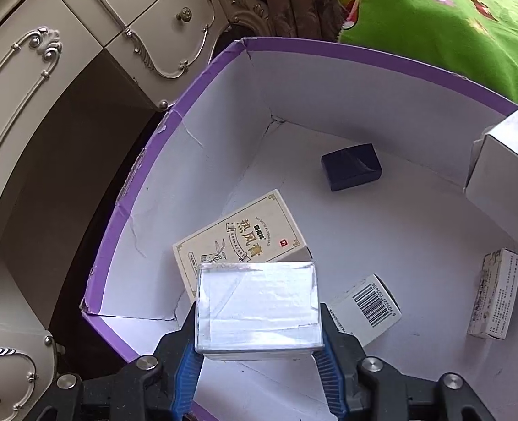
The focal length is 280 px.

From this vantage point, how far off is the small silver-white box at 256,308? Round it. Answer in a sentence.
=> It's about 0.09 m away.
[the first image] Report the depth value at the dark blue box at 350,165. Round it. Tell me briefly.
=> About 0.23 m from the camera.
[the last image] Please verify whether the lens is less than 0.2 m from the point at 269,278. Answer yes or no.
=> Yes.
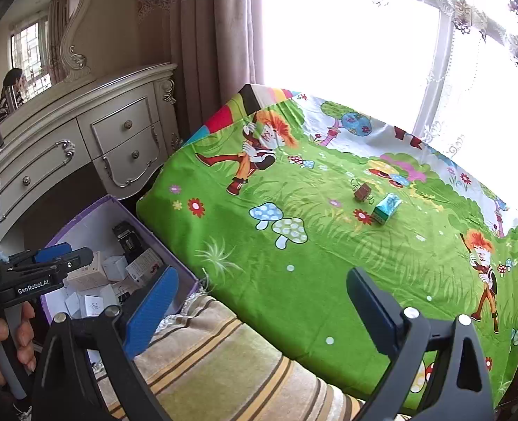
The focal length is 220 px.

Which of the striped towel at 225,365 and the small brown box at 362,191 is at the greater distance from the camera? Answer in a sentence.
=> It's the small brown box.
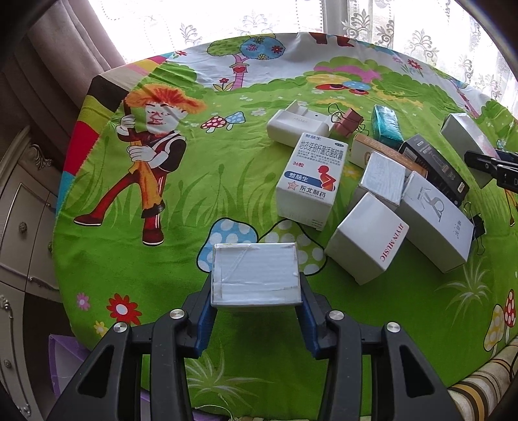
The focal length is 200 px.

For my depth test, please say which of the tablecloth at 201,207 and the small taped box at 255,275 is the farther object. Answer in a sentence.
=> The tablecloth is farther.
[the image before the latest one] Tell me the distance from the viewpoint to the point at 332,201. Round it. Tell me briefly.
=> 0.38 m or so.
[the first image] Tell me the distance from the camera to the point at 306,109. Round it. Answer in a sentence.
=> I'd estimate 0.26 m.
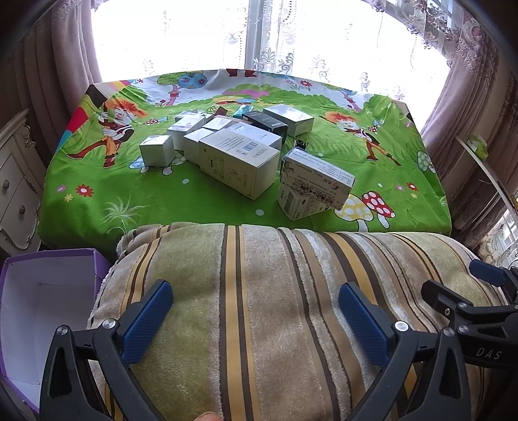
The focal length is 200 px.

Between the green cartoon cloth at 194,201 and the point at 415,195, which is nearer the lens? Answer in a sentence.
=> The green cartoon cloth at 194,201 is in front.
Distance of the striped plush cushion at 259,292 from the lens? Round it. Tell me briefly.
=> About 0.11 m.
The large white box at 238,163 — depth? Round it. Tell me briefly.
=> 0.22 m from the camera.
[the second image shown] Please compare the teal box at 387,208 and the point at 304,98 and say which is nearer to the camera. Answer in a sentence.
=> The teal box at 387,208 is closer.
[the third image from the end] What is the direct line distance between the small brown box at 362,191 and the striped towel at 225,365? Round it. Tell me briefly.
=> Estimated: 0.36 m.
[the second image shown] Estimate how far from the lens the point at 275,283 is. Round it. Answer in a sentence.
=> The depth is 0.27 m.
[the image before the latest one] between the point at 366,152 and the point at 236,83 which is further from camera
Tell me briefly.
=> The point at 236,83, I'd say.
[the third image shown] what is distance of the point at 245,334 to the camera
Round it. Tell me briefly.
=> Around 0.13 m.
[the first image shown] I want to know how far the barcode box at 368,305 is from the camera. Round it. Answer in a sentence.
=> I'd say 0.17 m.
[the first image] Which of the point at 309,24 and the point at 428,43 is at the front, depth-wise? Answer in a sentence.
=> It's the point at 428,43.
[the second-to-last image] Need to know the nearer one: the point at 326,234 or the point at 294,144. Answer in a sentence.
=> The point at 326,234 is the nearer one.
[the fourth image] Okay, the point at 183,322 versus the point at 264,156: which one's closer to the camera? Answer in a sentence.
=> The closer one is the point at 183,322.
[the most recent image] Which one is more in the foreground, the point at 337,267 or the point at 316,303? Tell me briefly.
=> The point at 316,303.
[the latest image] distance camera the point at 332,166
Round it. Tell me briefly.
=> Estimated at 0.19 m.
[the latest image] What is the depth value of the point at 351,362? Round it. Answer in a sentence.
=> That's 0.07 m.
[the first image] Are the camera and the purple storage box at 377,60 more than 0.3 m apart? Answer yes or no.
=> No.
